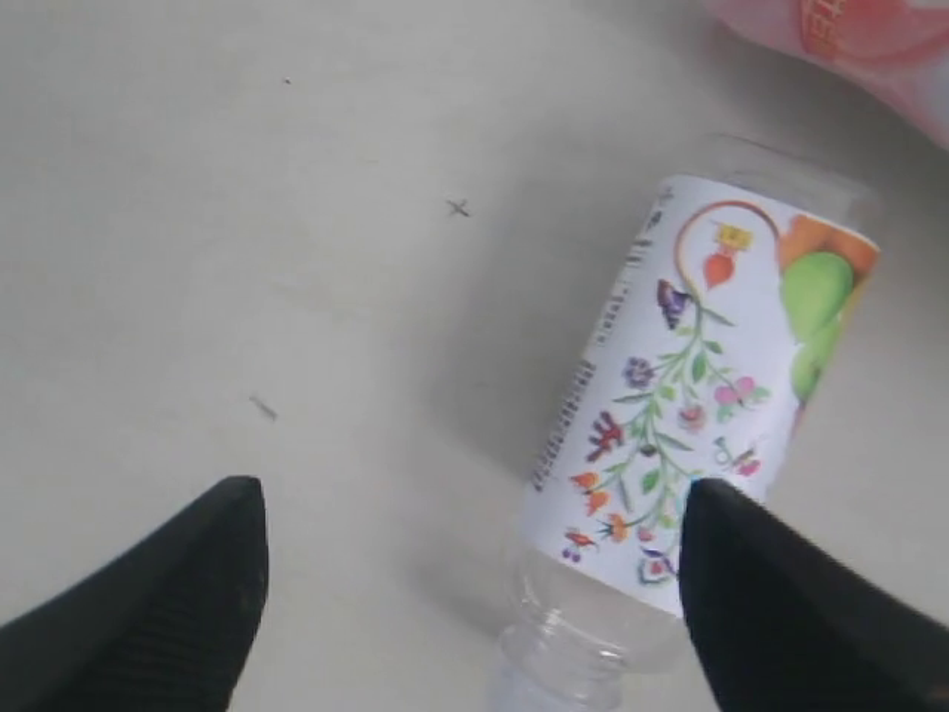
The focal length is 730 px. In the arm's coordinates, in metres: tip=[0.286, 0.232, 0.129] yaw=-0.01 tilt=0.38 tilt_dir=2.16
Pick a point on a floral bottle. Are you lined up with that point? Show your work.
Floral bottle: at (682, 402)
Where the gripper would land: (541, 432)
Error right in the image: about 0.038 m
Error up in the image: about 0.012 m
Image right, in the arm's axes = (cos(yaw), sin(yaw)) = (cos(-0.01), sin(-0.01)) = (1.000, -0.010)
Image up, in the arm's axes = (-sin(yaw), cos(yaw)) = (0.010, 1.000)
Move = error right * image right + error up * image up = 0.038 * (1.000, -0.010) + 0.012 * (0.010, 1.000) = (0.038, 0.012) m
New position = tip + move = (0.286, 0.232) + (0.038, 0.012) = (0.324, 0.244) m
Length of the move = sqrt(0.038^2 + 0.012^2) = 0.040 m
Lined up (within 0.02 m)? 0.040 >= 0.02, so no
